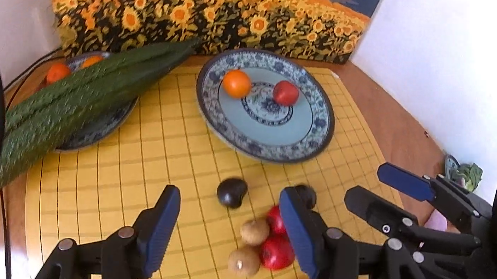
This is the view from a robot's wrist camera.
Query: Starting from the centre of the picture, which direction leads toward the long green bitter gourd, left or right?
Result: Left.
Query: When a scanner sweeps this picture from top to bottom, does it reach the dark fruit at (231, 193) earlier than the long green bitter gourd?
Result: No.
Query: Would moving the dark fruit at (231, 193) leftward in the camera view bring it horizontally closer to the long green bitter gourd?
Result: Yes.
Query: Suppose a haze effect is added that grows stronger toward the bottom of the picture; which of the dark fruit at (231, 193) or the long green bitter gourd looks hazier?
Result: The dark fruit.
